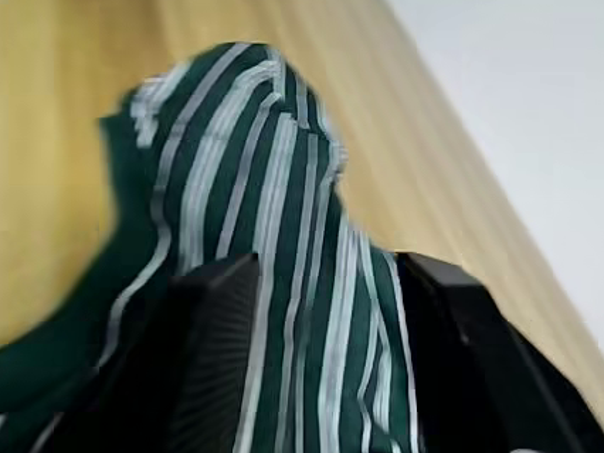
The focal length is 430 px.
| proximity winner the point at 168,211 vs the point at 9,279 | point at 9,279 |
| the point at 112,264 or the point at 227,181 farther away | point at 227,181 |
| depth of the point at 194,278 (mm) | 78 |
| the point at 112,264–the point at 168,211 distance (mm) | 36 |
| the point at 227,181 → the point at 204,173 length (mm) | 12 |
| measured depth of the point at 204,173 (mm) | 203 |
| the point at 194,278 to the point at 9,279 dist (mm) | 93 |
